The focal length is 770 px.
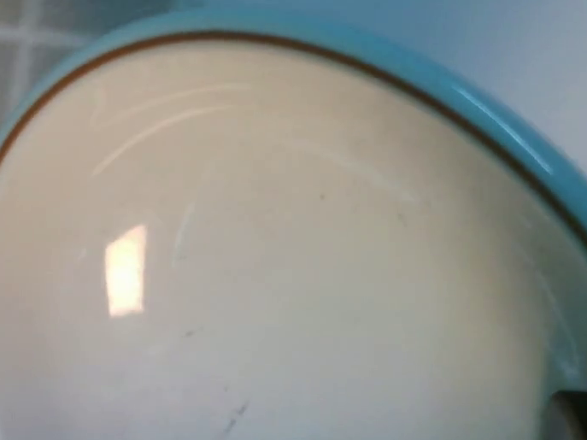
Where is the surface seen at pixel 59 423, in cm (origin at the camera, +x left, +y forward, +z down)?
(4.8, 15.7, 4.1)

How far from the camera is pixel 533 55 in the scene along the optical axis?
0.190m

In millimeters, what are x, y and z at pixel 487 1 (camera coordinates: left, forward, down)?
(-47, 190, -53)

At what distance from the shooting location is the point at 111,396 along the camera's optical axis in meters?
0.158

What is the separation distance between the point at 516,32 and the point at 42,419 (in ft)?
0.461

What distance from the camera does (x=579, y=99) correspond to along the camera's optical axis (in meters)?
0.190

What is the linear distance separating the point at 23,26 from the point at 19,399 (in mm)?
100

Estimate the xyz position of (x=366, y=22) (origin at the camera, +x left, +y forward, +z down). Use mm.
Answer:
(-18, 192, -48)

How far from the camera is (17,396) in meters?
0.157

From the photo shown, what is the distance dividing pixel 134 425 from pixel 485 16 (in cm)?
12.6

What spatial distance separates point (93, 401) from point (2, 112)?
0.295 feet

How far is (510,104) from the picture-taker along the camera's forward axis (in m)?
0.191

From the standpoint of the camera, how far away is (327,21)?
0.188 m

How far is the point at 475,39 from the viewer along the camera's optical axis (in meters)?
0.191

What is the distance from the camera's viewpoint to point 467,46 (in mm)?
191

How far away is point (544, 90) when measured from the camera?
7.51 inches

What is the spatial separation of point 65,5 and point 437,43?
96 millimetres
